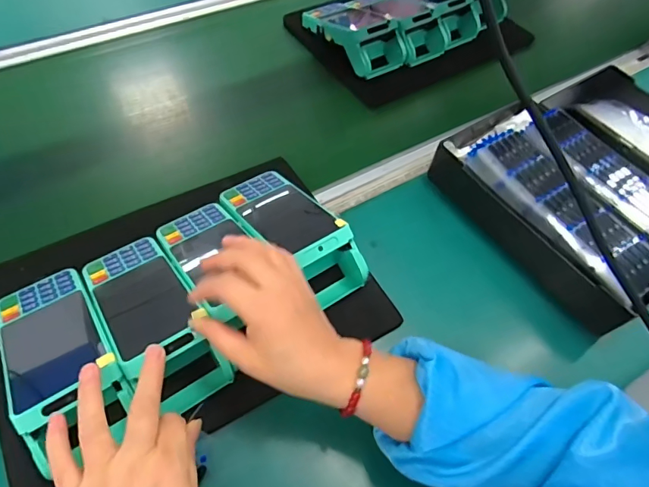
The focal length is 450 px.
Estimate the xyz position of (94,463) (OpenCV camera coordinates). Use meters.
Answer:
(-0.145, 0.138, 0.278)

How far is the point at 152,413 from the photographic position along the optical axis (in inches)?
11.79

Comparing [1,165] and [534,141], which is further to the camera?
[1,165]

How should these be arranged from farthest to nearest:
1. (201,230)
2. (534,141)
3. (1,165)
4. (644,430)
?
(1,165)
(534,141)
(201,230)
(644,430)

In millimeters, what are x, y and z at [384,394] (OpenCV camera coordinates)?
(41, 103, 313)

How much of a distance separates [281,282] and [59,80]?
80.6 cm

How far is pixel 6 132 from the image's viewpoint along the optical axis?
32.62 inches

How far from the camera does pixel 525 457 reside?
303 mm

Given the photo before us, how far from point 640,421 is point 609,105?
44.4 cm

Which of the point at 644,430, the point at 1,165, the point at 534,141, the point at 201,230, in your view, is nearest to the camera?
the point at 644,430

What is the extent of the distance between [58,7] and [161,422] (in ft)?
4.695

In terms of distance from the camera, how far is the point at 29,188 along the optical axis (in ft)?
2.991

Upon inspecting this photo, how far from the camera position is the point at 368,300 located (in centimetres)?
45.1

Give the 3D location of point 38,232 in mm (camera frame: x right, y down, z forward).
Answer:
(-638, -24, 963)

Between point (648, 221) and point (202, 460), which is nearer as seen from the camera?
point (202, 460)

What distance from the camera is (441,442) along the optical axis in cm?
30.8

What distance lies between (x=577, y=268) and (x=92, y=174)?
96.2 cm

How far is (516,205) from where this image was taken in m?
0.470

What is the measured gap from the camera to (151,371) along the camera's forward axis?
319 mm

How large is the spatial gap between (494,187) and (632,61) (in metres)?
0.485

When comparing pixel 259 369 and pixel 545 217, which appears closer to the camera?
pixel 259 369

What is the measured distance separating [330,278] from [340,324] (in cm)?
4.8

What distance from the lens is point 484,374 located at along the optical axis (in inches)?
13.33
